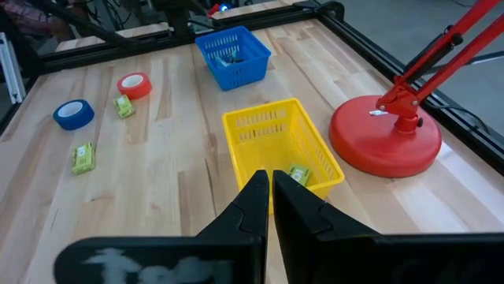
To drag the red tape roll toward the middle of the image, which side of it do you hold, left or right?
right
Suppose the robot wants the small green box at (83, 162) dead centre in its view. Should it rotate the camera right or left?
left
